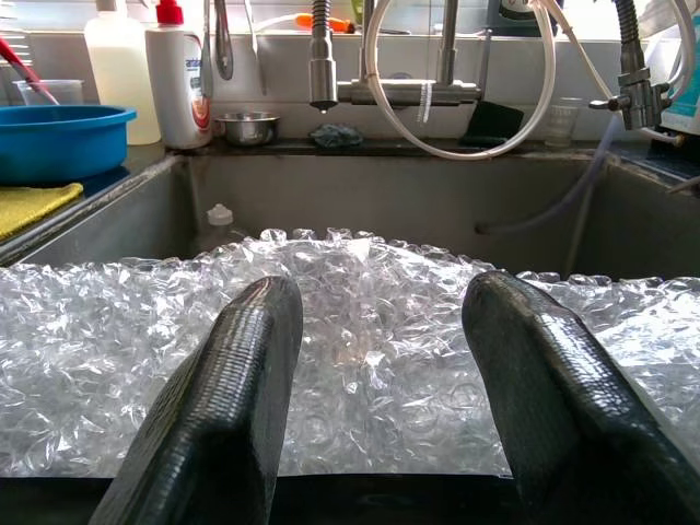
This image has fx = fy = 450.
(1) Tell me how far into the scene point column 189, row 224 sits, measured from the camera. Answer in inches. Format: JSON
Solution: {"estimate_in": 22.1}
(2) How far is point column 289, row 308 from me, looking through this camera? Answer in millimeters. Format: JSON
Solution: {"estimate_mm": 100}
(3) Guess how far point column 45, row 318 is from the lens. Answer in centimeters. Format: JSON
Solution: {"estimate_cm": 14.8}
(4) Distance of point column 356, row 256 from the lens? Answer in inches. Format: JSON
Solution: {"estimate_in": 5.8}
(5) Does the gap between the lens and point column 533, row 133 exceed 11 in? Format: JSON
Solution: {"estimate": true}
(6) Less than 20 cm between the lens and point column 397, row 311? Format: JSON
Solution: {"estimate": true}
